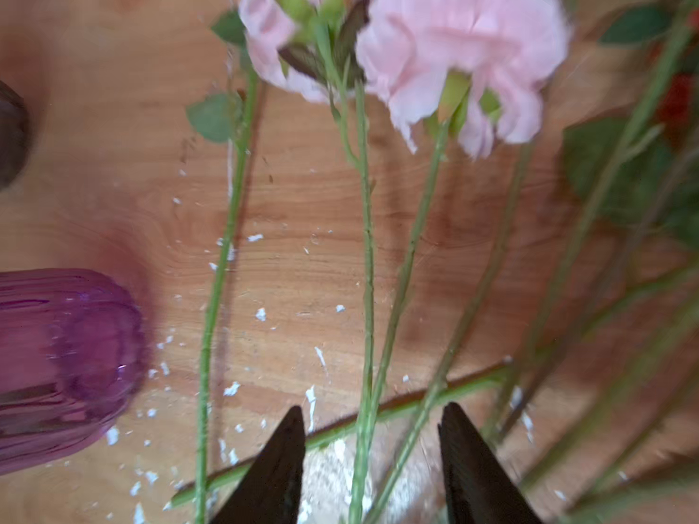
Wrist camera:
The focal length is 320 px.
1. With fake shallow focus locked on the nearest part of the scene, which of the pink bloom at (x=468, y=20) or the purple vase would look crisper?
The pink bloom.
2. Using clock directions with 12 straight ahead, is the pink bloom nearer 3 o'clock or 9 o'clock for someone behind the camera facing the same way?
3 o'clock.
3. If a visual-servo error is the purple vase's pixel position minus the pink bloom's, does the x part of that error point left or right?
Left.
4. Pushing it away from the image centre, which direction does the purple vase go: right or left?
Left.
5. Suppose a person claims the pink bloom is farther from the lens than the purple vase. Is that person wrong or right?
Wrong.
